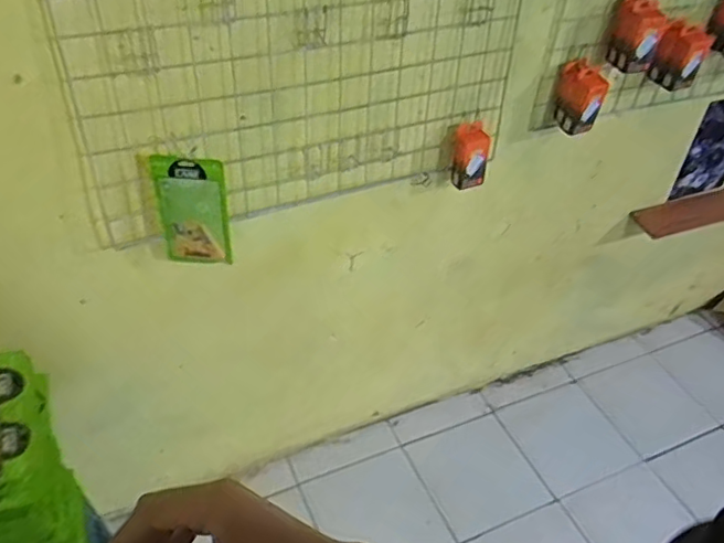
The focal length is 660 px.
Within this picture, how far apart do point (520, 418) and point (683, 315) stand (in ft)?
2.472

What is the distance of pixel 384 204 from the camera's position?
131.7 cm

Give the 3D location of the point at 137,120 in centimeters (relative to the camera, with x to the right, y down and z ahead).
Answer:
(-33.4, -22.4, 98.6)

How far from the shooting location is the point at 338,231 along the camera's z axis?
1337mm

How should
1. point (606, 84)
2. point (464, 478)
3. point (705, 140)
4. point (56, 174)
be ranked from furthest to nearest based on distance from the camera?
point (464, 478), point (705, 140), point (606, 84), point (56, 174)

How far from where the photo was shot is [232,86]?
3.338 feet

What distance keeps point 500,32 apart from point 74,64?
2.306ft

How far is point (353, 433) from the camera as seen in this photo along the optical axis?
5.886 feet

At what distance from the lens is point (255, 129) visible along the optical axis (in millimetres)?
1082

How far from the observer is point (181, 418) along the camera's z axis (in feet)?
4.827

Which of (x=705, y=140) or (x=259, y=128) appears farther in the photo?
(x=705, y=140)

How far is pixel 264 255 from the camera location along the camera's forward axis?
52.04 inches

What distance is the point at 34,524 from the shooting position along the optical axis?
791 mm

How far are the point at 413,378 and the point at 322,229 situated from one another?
67.1cm

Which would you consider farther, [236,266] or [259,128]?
[236,266]

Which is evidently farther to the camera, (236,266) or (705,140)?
(705,140)

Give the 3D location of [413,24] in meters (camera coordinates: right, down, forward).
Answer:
(0.084, -0.403, 1.085)

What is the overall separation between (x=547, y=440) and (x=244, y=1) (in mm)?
1479

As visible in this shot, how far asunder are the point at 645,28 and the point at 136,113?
36.86 inches

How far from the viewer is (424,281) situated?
1.594 m

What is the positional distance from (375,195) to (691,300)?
1431 millimetres

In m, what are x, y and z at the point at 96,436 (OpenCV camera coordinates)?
(-0.543, 0.337, 1.357)

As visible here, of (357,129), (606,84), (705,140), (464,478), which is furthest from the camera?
(464,478)
